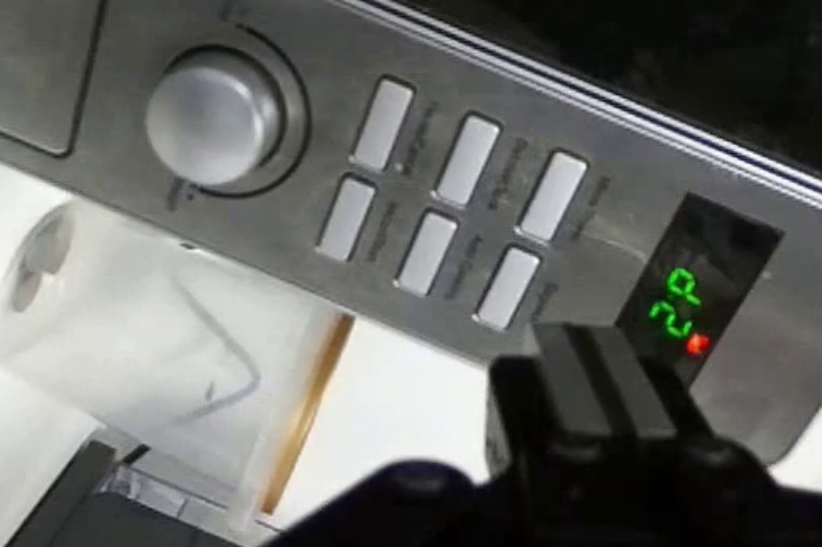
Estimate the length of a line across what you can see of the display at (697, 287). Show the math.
True size ≈ 2.4 cm
Edge pixels: (649, 258), (737, 312)
Size in pixels = sqrt((737 - 649)^2 + (312 - 258)^2) = 103 px
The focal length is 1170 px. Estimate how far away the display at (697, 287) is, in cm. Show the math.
Distance = focal length * true size / size in pixels = 1170 * 2.4 / 103 = 27.3 cm
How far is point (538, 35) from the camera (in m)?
0.254
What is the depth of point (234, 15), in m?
0.267
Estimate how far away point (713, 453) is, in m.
0.129
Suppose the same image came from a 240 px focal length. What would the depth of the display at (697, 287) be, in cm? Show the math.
Distance = focal length * true size / size in pixels = 240 * 2.4 / 103 = 5.6 cm
